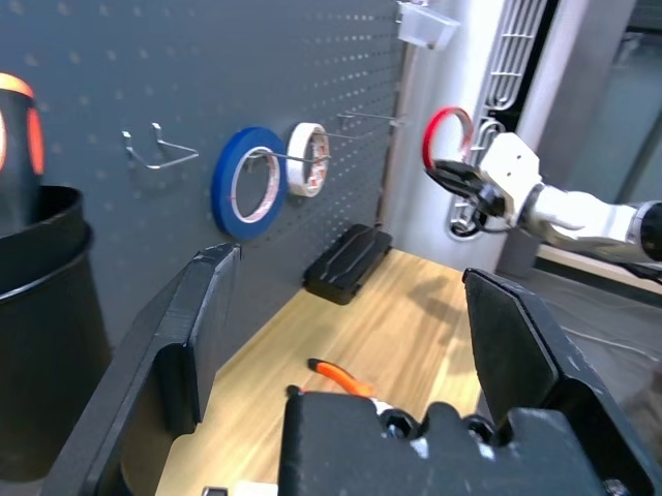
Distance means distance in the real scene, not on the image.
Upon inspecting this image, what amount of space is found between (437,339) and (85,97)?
468 millimetres

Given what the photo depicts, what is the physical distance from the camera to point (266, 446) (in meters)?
0.421

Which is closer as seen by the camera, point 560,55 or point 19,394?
point 19,394

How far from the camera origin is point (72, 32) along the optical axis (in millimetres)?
247

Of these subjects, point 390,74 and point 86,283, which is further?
point 390,74

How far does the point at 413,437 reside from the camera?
0.063 m

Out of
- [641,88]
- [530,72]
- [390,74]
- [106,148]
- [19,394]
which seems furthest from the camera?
[641,88]

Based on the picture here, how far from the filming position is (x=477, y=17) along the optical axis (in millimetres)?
797

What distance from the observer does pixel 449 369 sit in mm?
500

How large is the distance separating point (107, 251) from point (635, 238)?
496 mm

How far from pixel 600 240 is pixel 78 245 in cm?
48.0

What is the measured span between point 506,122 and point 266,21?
78.8cm

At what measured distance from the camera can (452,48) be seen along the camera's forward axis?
0.838 m

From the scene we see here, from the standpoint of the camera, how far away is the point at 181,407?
85 mm

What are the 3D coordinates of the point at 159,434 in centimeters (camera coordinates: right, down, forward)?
(-3.3, 3.6, 8.0)

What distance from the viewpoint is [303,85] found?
0.485 metres

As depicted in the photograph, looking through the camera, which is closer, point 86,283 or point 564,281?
point 86,283

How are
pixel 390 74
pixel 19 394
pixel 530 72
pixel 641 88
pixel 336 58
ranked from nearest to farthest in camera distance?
pixel 19 394 < pixel 336 58 < pixel 390 74 < pixel 530 72 < pixel 641 88

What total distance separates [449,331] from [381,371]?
0.123 m

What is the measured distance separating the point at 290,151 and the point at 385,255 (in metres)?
0.315

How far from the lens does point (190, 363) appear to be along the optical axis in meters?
0.082

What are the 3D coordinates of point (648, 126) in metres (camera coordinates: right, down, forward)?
(1.373, -0.541, 1.729)

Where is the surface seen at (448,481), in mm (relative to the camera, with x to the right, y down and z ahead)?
(17, 32, 57)
